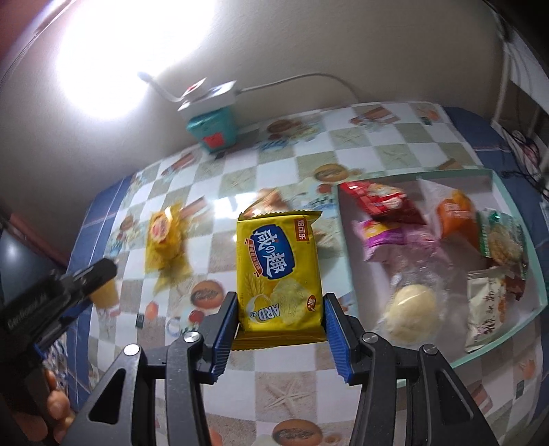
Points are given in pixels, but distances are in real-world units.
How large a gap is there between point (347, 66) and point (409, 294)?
420 mm

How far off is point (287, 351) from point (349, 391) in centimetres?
8.1

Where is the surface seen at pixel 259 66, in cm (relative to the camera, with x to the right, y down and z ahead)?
(-3.4, -33.6, 29.9)

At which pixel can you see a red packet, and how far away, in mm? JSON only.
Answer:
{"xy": [381, 202], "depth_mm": 195}

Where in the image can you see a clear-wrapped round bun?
[412,312]

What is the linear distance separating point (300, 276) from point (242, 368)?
16.0 centimetres

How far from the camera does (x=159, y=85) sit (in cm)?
29.8

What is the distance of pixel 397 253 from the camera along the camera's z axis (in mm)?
178

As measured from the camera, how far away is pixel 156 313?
0.264 meters

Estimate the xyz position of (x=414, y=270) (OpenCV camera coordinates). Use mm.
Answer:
(128, 27, 167)

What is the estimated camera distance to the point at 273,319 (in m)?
0.107

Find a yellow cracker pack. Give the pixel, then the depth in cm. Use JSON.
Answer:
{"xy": [280, 271], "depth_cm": 11.7}

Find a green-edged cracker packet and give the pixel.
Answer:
(503, 240)

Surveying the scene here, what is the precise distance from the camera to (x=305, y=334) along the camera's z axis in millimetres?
105

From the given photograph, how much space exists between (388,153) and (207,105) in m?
0.327

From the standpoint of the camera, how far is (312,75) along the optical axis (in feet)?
1.047

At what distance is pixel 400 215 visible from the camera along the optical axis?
0.194 meters

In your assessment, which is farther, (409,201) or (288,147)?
(288,147)

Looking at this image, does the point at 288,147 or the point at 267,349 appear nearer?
the point at 267,349

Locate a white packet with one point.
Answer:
(485,308)

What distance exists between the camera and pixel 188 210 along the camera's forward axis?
34.2 centimetres

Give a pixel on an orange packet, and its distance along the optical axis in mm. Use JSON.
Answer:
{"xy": [458, 219], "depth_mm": 160}

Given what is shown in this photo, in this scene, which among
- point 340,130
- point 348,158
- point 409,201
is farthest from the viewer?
point 340,130
